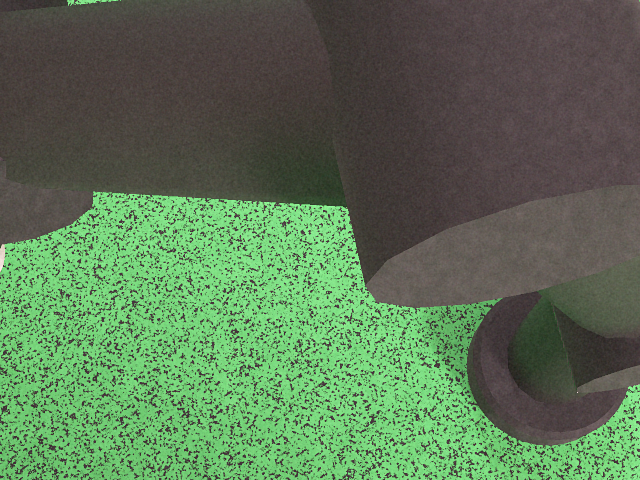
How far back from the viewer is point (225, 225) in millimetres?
674

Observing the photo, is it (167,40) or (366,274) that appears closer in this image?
(366,274)

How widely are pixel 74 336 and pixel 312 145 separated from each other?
1.500 feet

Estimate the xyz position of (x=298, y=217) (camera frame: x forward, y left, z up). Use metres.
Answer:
(0.676, 0.014, 0.015)

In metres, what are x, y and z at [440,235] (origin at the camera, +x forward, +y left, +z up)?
(0.190, -0.023, 0.001)

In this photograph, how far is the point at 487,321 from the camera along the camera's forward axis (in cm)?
61.9

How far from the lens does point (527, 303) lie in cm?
62.1

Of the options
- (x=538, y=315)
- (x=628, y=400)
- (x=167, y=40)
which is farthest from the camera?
(x=628, y=400)

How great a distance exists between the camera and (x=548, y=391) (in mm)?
572

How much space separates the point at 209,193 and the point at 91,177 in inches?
1.54

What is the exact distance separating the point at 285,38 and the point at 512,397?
417mm

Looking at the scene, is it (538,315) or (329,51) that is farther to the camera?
(538,315)

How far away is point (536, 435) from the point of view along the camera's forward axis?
0.60m

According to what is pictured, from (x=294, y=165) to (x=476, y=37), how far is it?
5.9cm

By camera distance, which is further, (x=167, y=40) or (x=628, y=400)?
(x=628, y=400)

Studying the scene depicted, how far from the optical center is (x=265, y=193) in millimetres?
252

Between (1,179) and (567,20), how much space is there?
0.19 m

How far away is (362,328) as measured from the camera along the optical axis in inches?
25.67

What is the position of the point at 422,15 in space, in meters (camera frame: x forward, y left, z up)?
(0.199, -0.020, 0.044)

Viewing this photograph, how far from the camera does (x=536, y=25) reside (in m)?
0.19

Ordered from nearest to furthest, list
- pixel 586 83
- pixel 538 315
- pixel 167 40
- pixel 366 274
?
pixel 586 83
pixel 366 274
pixel 167 40
pixel 538 315

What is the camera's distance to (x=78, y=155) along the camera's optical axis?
27.7 cm

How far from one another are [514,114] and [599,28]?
0.091 ft
